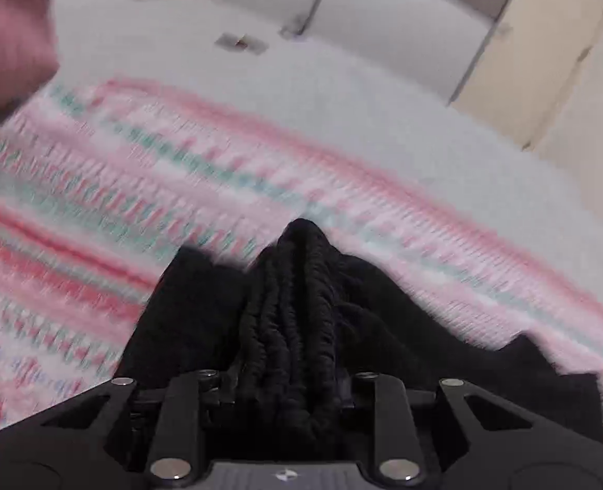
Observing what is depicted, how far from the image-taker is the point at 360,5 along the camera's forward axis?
1.63 meters

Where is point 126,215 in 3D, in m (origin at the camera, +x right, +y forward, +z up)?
(-0.129, 0.266, 0.023)

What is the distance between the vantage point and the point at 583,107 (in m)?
1.86

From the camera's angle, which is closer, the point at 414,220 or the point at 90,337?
the point at 90,337

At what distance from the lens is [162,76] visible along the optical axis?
474mm

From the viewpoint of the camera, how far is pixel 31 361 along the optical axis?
161 mm

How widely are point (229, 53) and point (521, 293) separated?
630 millimetres

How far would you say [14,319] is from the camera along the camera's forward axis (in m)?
0.17

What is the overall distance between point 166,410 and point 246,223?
0.24 m

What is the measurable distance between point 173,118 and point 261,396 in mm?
365

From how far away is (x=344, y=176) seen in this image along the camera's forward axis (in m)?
0.44

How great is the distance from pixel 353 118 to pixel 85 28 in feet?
1.69

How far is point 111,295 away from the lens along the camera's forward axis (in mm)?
214

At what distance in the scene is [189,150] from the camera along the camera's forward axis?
357mm

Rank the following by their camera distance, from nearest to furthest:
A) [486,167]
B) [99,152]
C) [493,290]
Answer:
[99,152], [493,290], [486,167]

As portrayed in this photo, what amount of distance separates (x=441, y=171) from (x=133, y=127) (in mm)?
477

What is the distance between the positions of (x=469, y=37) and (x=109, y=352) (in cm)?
204.4

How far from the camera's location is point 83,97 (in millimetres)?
332

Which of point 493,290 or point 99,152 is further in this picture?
point 493,290

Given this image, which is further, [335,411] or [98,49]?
[98,49]

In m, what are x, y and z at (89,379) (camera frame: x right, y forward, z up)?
(-0.110, 0.171, -0.069)

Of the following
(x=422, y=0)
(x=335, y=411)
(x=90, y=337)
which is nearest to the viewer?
(x=335, y=411)

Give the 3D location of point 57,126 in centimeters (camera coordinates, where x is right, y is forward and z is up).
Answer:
(-22.6, 29.8, 11.3)
